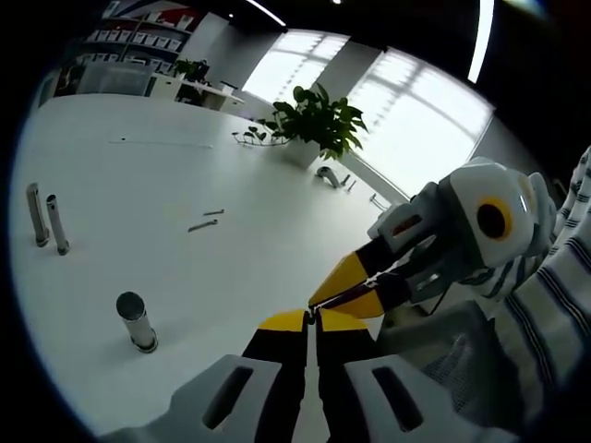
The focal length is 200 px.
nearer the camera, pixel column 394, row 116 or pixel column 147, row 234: pixel column 147, row 234
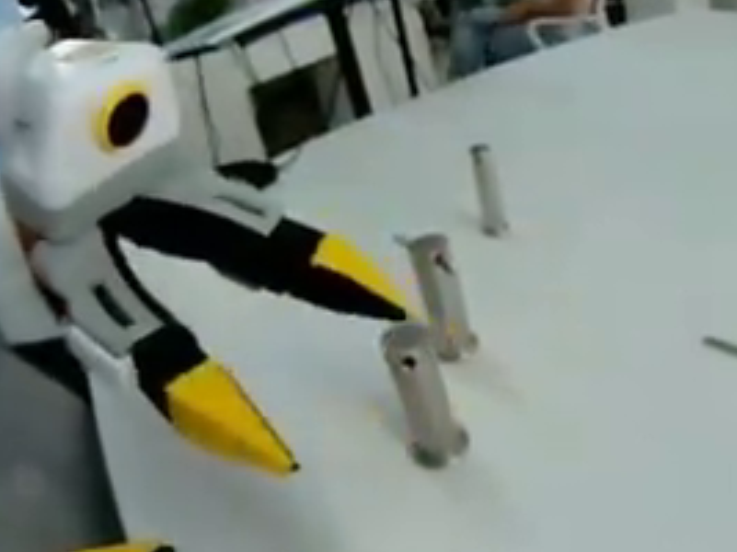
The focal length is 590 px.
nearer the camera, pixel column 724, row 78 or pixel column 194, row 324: pixel column 194, row 324
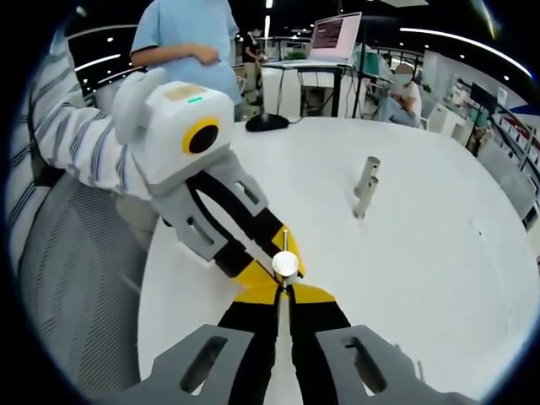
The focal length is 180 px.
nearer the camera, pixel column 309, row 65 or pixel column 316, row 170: pixel column 316, row 170
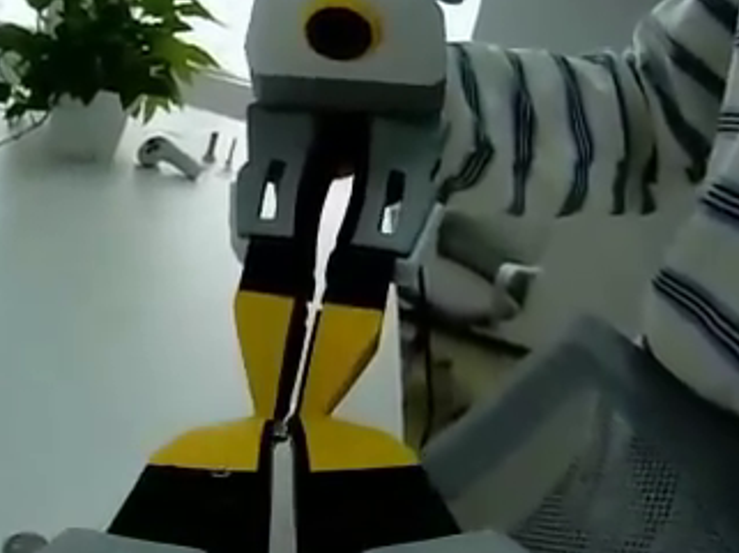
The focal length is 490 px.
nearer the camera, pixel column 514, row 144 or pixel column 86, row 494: pixel column 86, row 494
